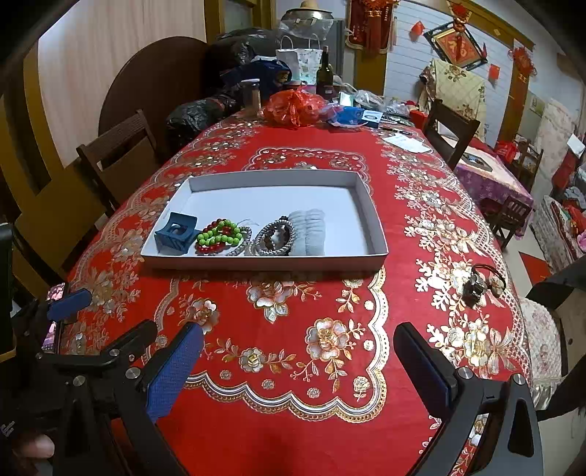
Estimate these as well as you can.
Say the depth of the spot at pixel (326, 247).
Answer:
about 0.312 meters
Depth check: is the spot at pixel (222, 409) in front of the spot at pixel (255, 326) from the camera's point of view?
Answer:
yes
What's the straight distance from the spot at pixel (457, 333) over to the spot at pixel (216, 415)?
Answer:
about 0.292 meters
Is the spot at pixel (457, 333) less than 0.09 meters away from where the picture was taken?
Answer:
no
